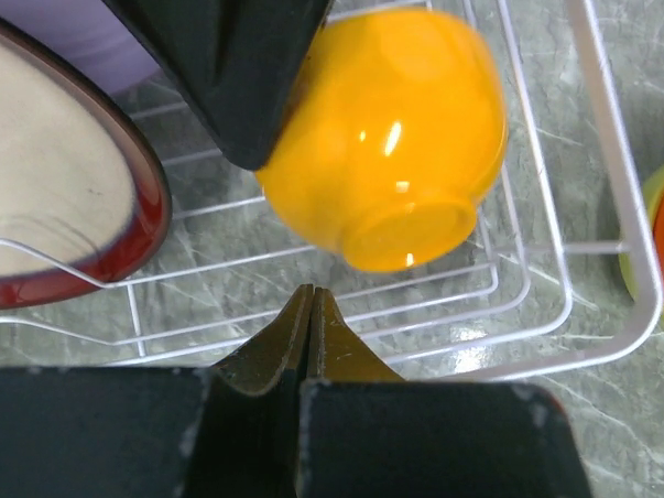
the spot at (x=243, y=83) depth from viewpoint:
5.0 inches.
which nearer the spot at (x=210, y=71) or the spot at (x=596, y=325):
The spot at (x=210, y=71).
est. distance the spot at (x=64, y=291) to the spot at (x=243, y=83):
6.7 inches.
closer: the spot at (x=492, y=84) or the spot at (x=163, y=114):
The spot at (x=492, y=84).
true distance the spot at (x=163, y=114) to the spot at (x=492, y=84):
7.6 inches.
